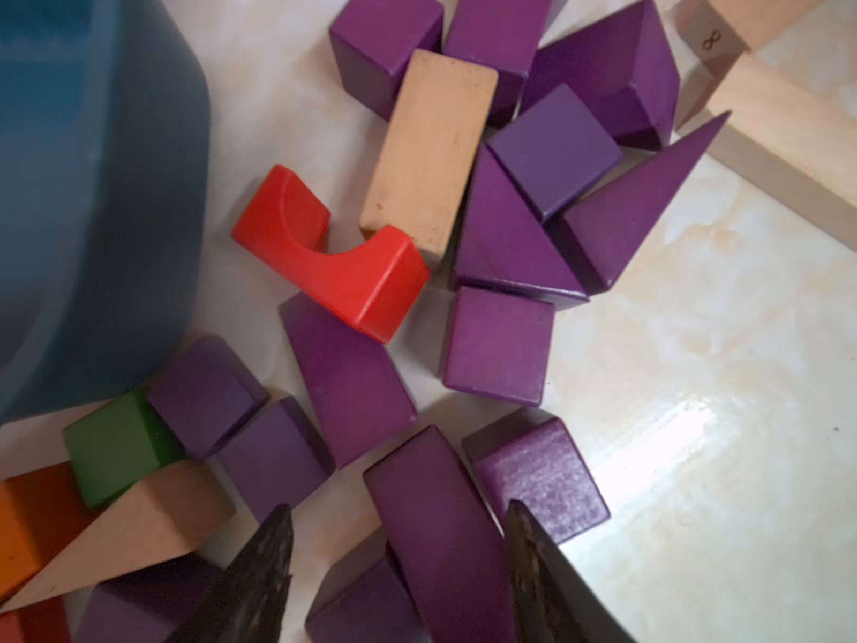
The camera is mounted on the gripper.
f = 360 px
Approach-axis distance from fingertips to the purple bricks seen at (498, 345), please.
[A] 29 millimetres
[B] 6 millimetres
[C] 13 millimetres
[A]
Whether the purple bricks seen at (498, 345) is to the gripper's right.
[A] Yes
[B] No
[A]
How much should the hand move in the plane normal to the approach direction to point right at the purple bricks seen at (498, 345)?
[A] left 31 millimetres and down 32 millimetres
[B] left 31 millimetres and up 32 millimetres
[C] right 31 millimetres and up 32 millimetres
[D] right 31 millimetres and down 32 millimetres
[C]
